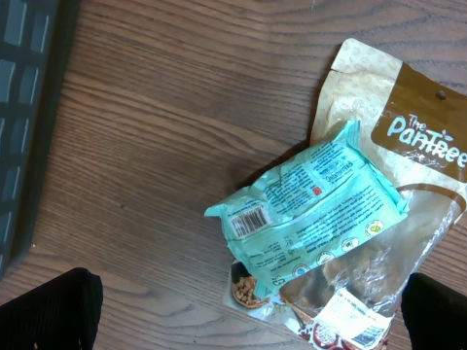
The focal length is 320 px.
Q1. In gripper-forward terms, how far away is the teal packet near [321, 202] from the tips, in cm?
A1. Approximately 11.4 cm.

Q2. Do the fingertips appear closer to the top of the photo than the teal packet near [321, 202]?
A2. No.

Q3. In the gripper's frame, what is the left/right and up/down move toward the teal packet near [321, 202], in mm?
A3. Right by 50 mm, down by 38 mm.

